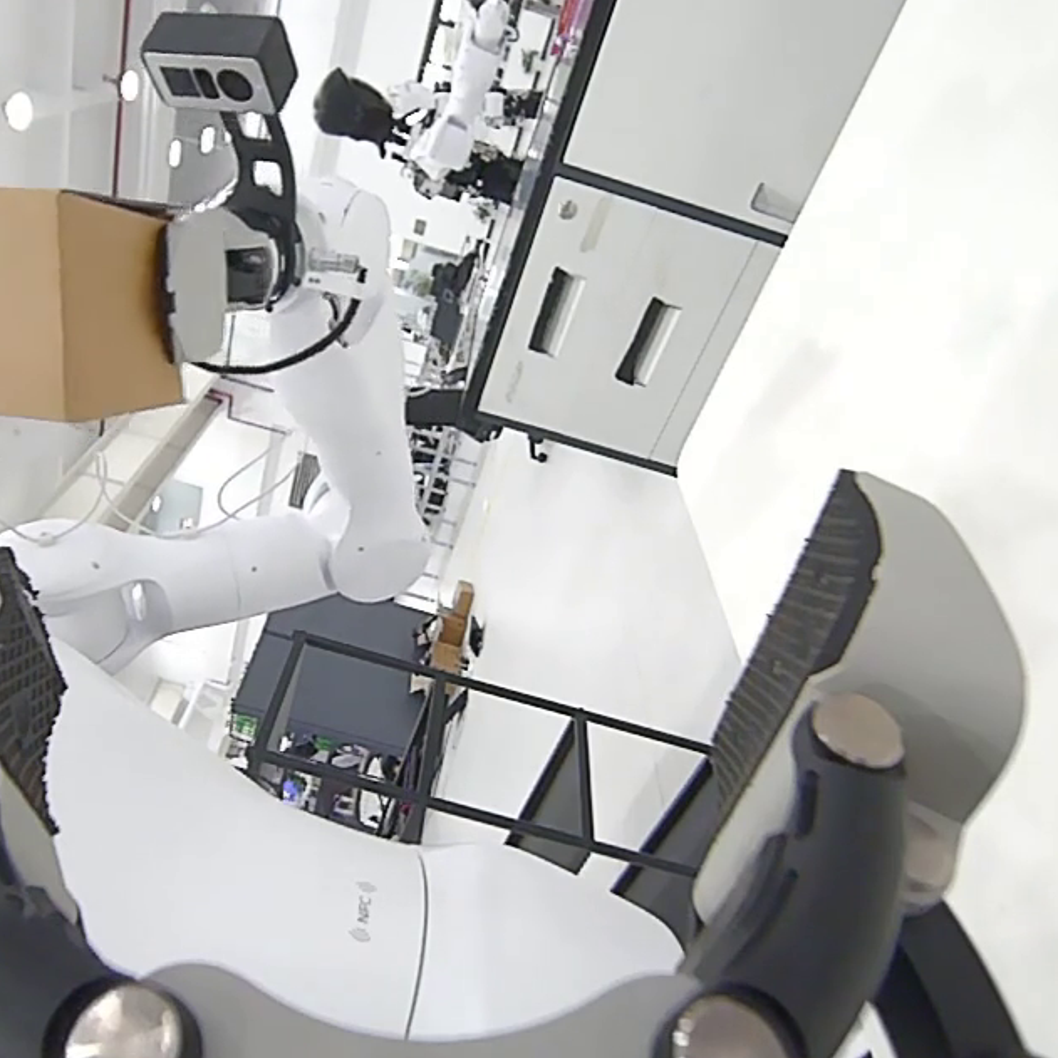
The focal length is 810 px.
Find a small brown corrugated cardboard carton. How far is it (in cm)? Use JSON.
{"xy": [27, 299], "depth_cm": 27.3}
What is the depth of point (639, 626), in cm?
327.0
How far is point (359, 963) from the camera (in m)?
0.448
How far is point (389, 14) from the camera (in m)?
5.854
